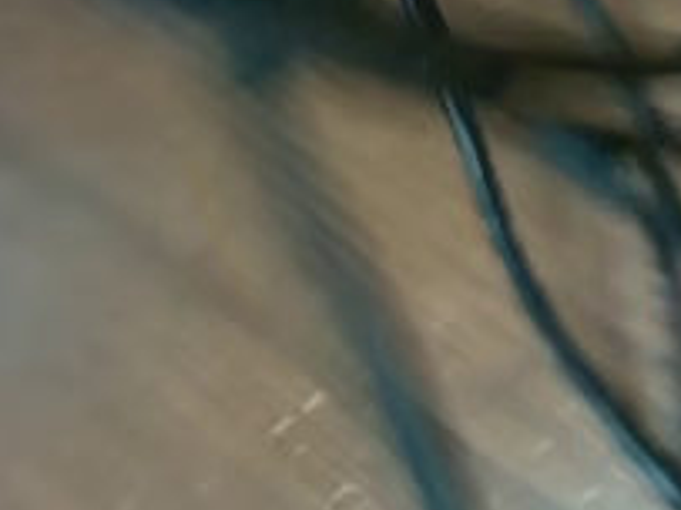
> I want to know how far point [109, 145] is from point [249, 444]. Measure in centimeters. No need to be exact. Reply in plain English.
Best guess: 8 cm.
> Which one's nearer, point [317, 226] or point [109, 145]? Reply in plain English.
Point [317, 226] sits closer.
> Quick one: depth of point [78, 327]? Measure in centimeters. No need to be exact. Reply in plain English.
Somewhere near 28 cm.
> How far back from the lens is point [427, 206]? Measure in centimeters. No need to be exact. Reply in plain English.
Point [427, 206] sits about 22 cm away.
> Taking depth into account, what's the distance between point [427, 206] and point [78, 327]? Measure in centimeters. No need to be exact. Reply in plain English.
Around 10 cm.
